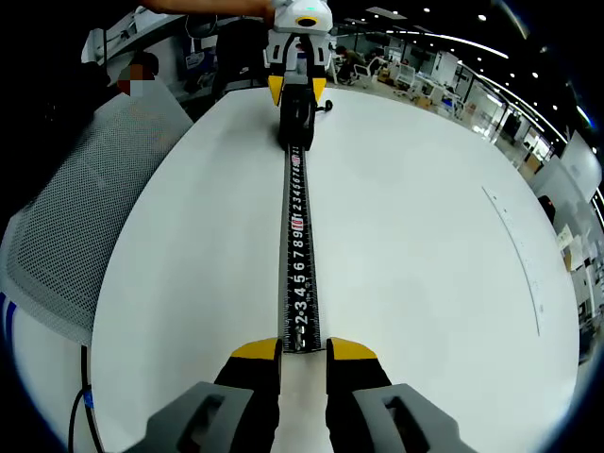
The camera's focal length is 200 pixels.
Depth reading at the surface at (x=310, y=154)? [inches] Digits only.

9.6

Depth reading at the surface at (x=340, y=295)? [inches] Digits only.

5.8

Depth reading at the surface at (x=346, y=176)? [inches] Digits only.

8.8

Depth reading at the surface at (x=297, y=73)? [inches] Digits only.

8.1

Depth reading at the surface at (x=171, y=248)? [inches] Digits only.

6.1

